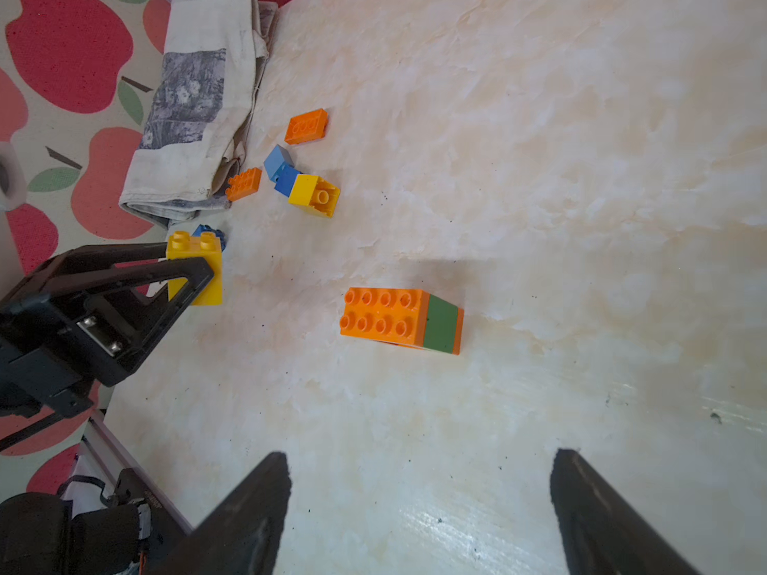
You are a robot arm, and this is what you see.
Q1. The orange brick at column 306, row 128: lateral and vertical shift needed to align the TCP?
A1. I'd say 14.2 centimeters to the left and 4.9 centimeters up.

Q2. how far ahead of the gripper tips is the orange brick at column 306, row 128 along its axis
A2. 39.8 centimeters in the pointing direction.

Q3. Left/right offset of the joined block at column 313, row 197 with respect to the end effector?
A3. 11.0 centimeters to the left.

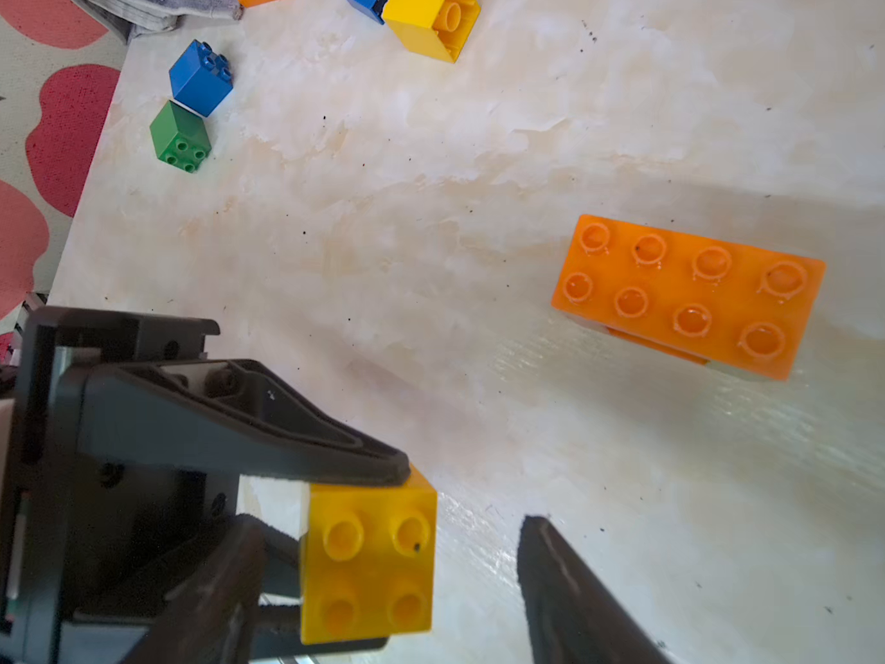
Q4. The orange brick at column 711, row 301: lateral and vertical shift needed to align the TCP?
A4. I'd say 9.4 centimeters to the right and 3.1 centimeters up.

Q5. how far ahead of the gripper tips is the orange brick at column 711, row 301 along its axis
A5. 5.1 centimeters in the pointing direction.

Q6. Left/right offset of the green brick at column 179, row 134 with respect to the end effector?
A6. 17.4 centimeters to the left.

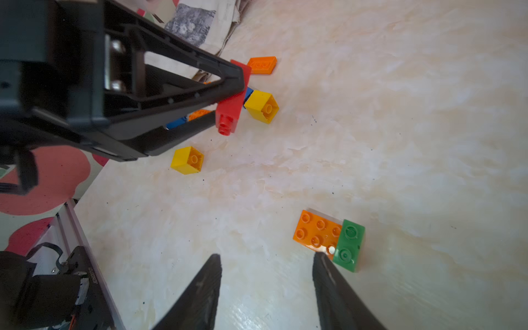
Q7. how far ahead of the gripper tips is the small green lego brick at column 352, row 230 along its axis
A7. 4.3 centimeters in the pointing direction.

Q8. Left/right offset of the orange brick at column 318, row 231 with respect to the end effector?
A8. 5.2 centimeters to the right.

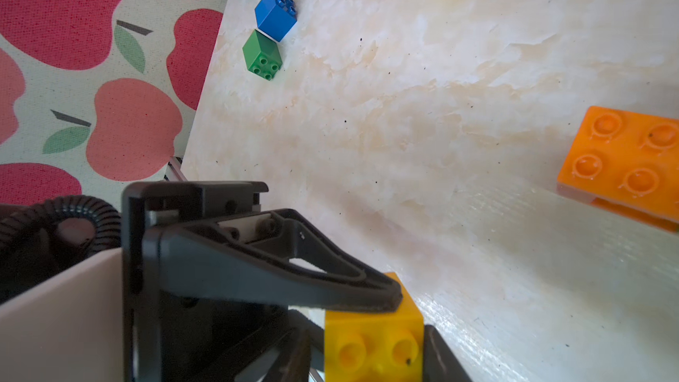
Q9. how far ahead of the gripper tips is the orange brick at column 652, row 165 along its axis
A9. 3.0 centimeters in the pointing direction.

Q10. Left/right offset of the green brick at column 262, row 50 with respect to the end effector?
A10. 12.6 centimeters to the left.

